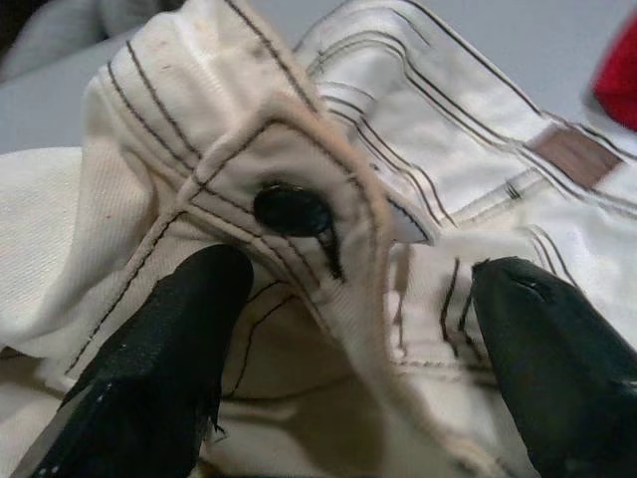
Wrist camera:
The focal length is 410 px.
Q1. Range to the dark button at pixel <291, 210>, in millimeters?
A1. The distance between the lens and the dark button at pixel <291, 210> is 79 millimeters.

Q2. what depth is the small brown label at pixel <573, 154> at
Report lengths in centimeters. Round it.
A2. The camera is separated from the small brown label at pixel <573, 154> by 19 centimeters.

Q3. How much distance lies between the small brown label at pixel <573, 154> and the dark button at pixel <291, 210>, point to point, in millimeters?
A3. A string stretched from the small brown label at pixel <573, 154> to the dark button at pixel <291, 210> would measure 175 millimeters.

